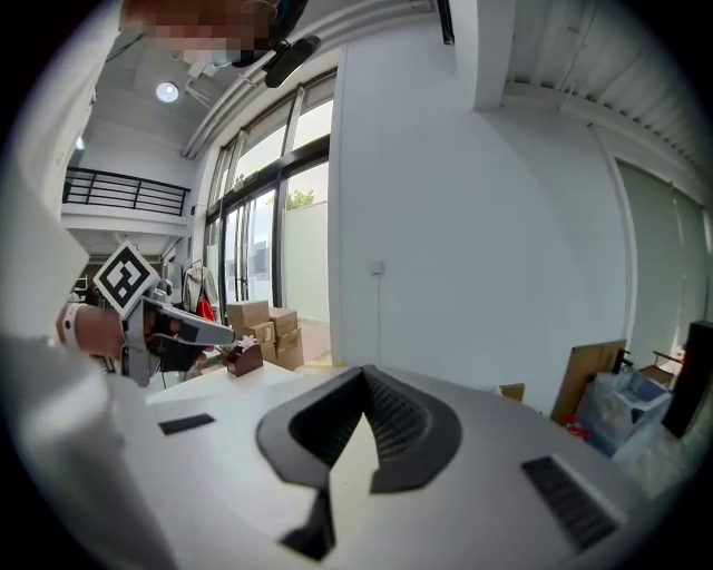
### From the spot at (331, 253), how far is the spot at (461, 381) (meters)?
Around 1.240 m.

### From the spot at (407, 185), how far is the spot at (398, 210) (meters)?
Around 0.189 m.

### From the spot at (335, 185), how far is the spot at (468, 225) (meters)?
Around 0.988 m.

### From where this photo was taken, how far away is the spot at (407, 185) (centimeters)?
Somewhere near 99.7 cm.

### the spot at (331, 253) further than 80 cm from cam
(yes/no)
Yes.

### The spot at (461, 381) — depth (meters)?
Estimated at 0.880 m.

